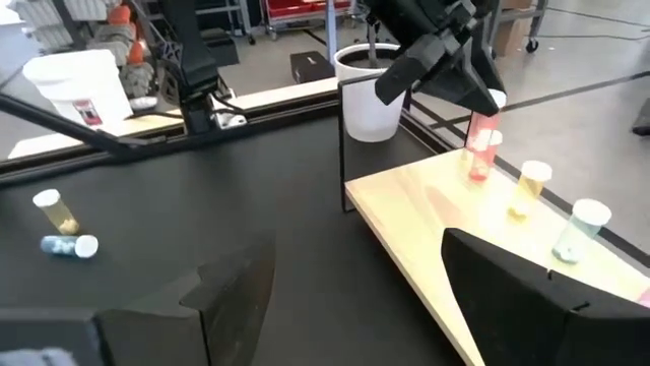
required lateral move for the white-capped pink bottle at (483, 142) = right
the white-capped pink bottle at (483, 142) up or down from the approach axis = down
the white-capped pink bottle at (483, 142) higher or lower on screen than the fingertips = higher
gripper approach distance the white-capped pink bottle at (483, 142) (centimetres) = 29.2
